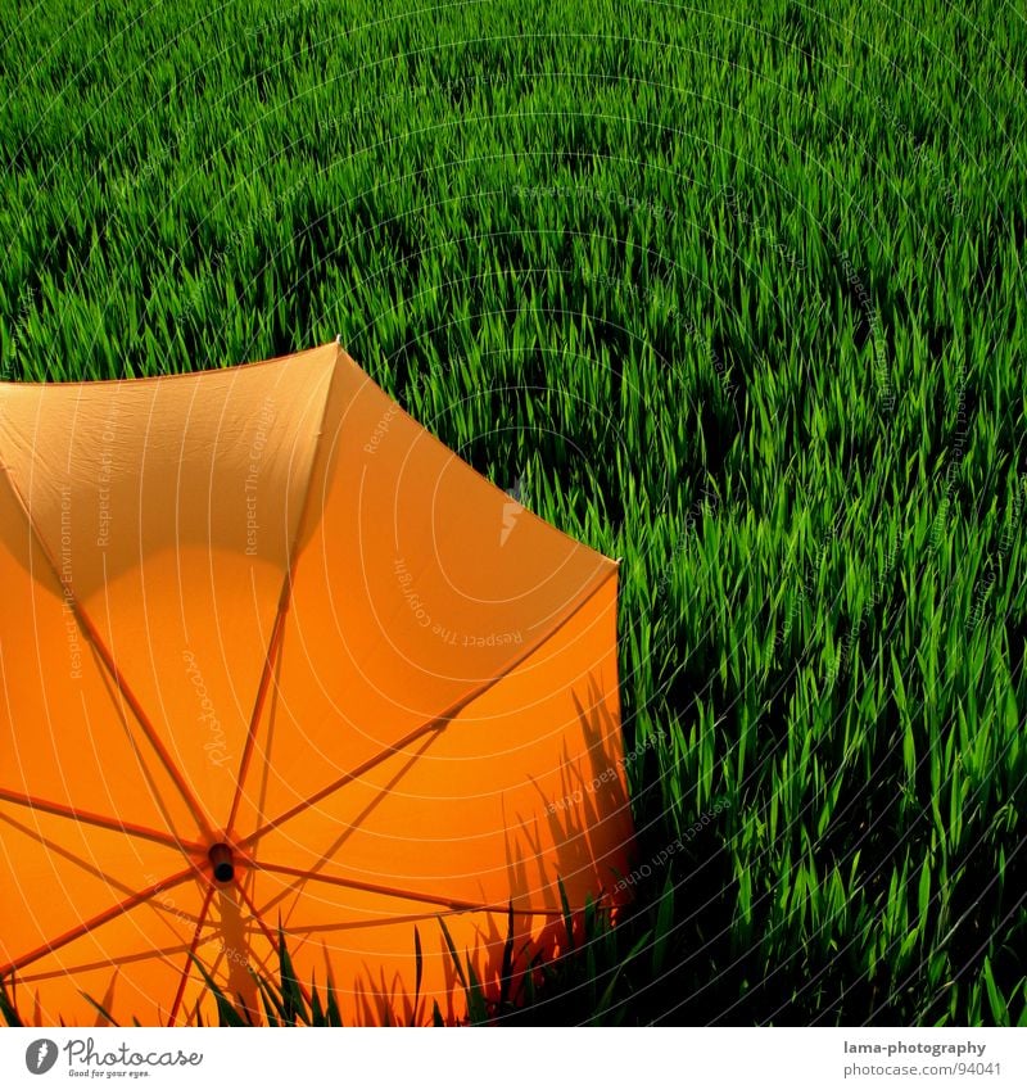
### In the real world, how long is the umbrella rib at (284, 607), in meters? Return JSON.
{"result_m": 0.52}

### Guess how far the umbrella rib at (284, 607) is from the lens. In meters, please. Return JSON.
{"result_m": 1.52}

